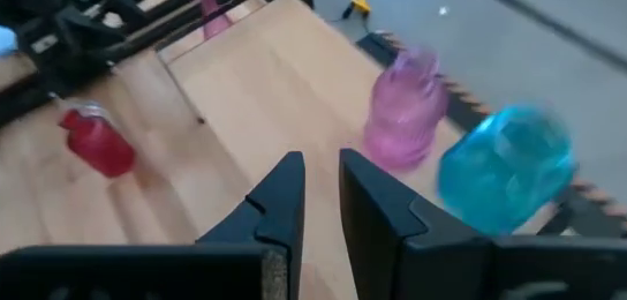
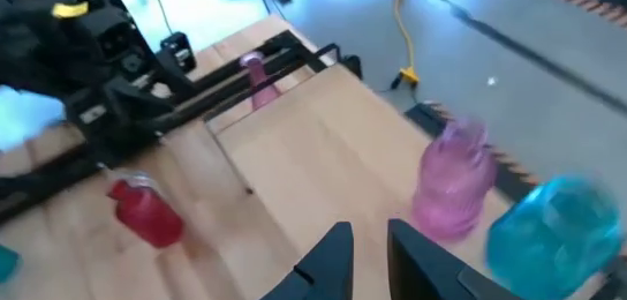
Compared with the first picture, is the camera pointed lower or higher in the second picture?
higher
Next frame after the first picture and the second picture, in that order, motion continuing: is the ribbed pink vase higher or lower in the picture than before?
lower
